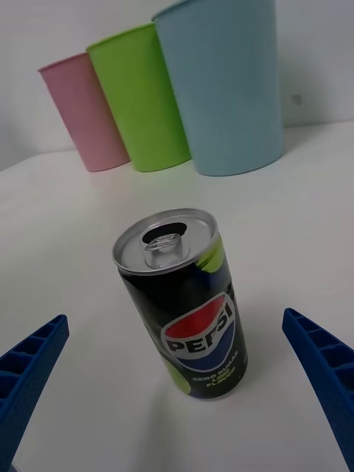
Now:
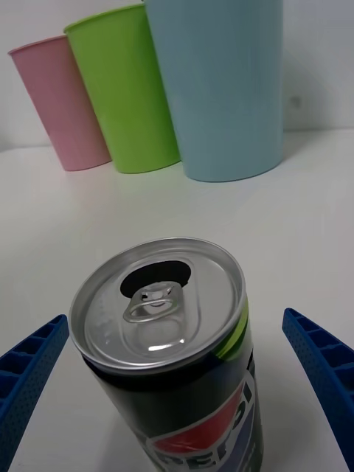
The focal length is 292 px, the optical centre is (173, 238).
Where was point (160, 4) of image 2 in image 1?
[168, 26]
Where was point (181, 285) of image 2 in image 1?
[180, 234]
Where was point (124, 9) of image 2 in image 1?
[137, 29]
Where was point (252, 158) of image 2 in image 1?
[254, 153]
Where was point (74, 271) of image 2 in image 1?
[102, 253]
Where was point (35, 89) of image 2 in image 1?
[61, 100]
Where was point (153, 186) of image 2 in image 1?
[167, 182]
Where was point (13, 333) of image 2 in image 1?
[58, 300]
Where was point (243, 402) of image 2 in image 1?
[225, 315]
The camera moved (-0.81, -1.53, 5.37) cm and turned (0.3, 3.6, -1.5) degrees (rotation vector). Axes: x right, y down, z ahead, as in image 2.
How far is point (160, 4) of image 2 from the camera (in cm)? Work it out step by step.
Same point in image 1: (168, 26)
Lens distortion: too large to triangulate
Depth by eye ≈ 29.8 cm
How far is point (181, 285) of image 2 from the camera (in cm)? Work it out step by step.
Same point in image 1: (180, 234)
Lens distortion: small
With the camera's turn undone = (180, 234) rotated by (-0.3, -3.6, 1.5) degrees = (162, 235)
Disparity in y = 235 - 285 = -50 px
Pixels from centre = 235 - 238 = -3 px
Depth = (focal length · move down - pixels from centre · move ahead) / disparity = (292 · (-1.53) - (-3) · 5.37) / (-50) = (-446.76 - (-16.11)) / (-50) = -430.65 / (-50) = 8.6 cm
